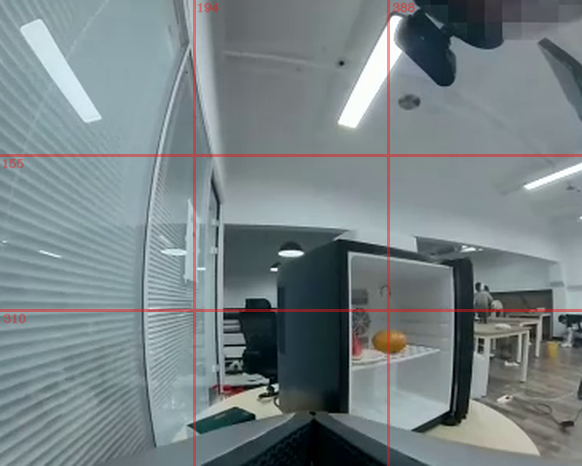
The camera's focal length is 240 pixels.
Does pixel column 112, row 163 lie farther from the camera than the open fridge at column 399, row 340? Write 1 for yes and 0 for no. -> 1
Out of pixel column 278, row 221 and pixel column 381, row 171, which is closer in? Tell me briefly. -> Closer: pixel column 278, row 221
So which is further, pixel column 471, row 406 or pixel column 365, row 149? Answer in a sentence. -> I'd go with pixel column 365, row 149.
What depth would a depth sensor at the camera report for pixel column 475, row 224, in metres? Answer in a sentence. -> That's 3.80 metres.
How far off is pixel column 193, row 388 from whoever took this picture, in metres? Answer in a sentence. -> It's 1.28 metres away.
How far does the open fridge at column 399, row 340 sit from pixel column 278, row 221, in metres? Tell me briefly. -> Roughly 2.81 metres.
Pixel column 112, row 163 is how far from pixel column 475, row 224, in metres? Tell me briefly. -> ~5.00 metres
